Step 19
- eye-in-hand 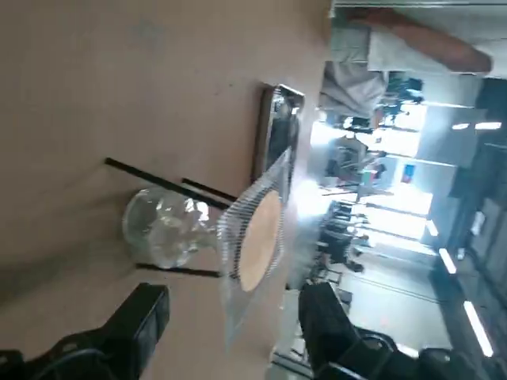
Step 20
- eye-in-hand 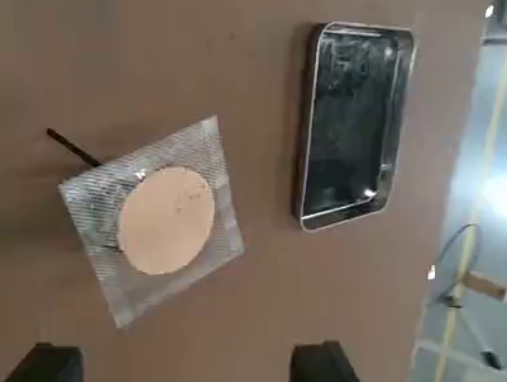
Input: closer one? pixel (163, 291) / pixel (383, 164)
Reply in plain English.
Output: Pixel (163, 291) is closest.
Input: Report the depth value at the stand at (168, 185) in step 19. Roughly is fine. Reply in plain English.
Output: 9 inches from the camera.
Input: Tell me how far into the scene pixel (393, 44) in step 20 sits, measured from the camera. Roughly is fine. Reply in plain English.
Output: I'd say 27 inches.
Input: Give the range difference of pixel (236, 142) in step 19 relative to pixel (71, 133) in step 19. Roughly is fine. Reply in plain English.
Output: It's 10 inches farther away.
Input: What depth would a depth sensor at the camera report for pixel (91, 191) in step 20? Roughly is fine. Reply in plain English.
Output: Estimated at 12 inches.
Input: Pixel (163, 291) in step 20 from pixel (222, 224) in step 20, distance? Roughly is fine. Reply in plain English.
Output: That's roughly 3 inches.
